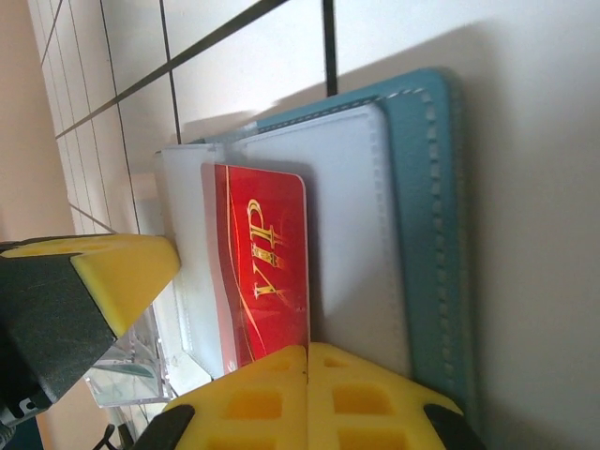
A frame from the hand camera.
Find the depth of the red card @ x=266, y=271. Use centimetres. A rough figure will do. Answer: 10
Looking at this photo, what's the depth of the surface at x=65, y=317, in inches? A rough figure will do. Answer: 5
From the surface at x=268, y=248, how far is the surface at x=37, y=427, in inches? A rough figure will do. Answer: 32
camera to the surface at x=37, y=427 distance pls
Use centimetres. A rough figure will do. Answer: 66
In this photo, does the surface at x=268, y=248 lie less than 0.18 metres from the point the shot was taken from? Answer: yes
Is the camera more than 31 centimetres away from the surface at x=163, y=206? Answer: no
